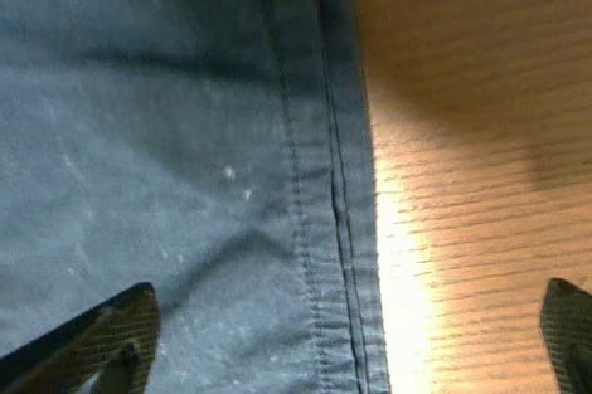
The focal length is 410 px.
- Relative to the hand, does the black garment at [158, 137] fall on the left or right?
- That's left.
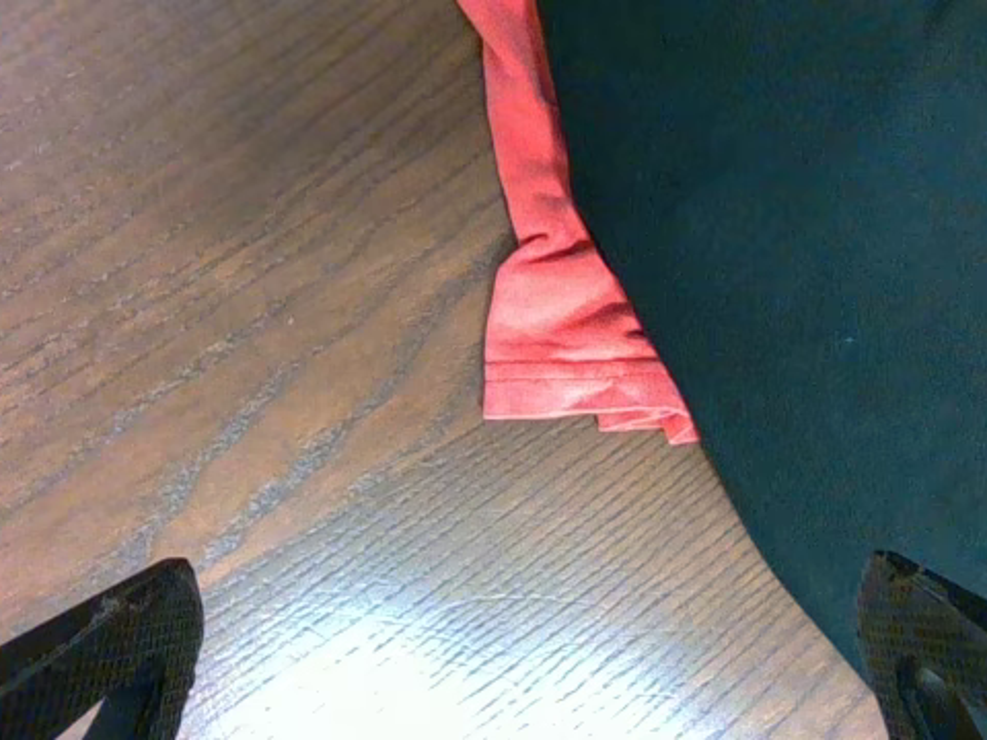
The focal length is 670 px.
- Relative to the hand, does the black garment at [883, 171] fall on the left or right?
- That's right.
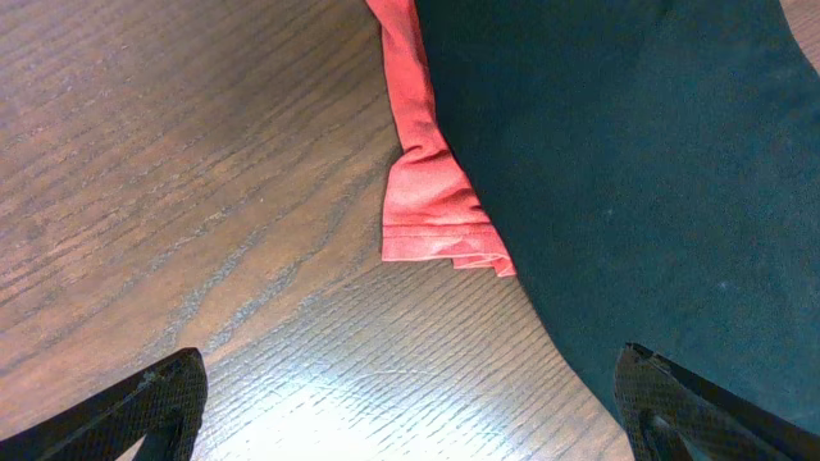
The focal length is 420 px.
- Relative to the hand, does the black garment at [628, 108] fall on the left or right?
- That's right.
